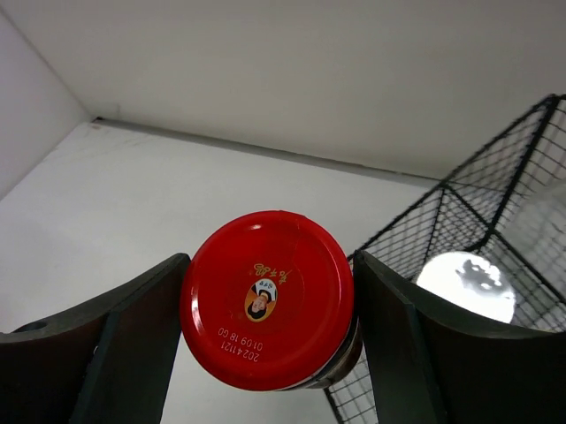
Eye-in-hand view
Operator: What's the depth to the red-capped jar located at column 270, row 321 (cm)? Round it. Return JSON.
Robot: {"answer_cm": 11}
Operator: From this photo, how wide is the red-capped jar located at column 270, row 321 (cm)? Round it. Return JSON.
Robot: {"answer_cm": 6}
